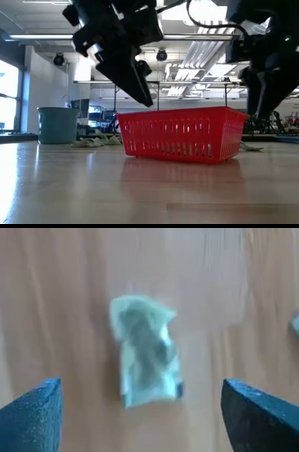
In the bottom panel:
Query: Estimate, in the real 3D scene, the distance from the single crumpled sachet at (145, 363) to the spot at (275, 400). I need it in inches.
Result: 3.4 in.
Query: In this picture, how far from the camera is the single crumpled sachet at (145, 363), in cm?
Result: 16.9 cm.
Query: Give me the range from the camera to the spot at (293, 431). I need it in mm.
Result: 74 mm.
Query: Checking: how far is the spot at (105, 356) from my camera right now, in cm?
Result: 16.9 cm.
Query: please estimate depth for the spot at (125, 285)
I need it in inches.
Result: 6.7 in.
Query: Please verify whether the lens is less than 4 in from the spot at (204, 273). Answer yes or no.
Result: No.
